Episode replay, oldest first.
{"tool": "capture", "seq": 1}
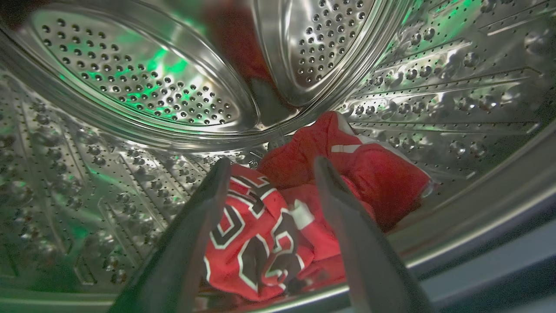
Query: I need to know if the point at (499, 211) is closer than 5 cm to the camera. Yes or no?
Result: no
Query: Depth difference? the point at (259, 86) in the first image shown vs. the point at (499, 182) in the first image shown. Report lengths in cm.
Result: 26 cm
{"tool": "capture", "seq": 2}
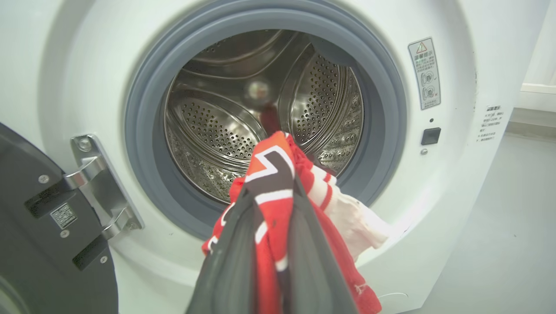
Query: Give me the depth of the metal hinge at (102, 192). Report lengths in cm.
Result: 26 cm
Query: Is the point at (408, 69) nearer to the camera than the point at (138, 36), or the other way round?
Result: the point at (138, 36)
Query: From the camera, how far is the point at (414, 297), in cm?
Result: 46 cm
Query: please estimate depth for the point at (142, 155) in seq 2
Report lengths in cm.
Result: 25 cm
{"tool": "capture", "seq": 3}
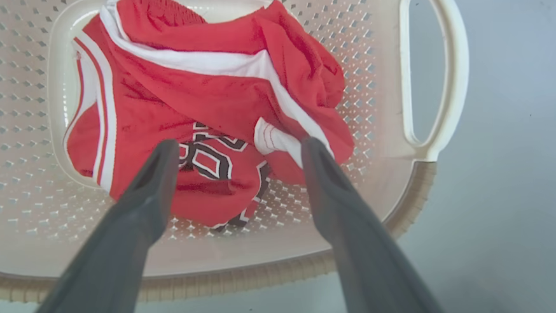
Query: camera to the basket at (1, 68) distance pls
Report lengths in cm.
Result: 20 cm
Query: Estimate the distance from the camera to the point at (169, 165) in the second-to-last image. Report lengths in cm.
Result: 31 cm
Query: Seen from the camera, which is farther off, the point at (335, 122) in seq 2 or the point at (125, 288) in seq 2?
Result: the point at (335, 122) in seq 2
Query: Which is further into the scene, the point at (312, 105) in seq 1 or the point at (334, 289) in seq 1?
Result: the point at (312, 105) in seq 1
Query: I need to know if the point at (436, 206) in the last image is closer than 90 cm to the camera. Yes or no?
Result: yes
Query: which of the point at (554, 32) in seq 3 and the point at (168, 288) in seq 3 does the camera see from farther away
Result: the point at (554, 32) in seq 3
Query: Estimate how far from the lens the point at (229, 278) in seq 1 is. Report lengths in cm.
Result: 15 cm
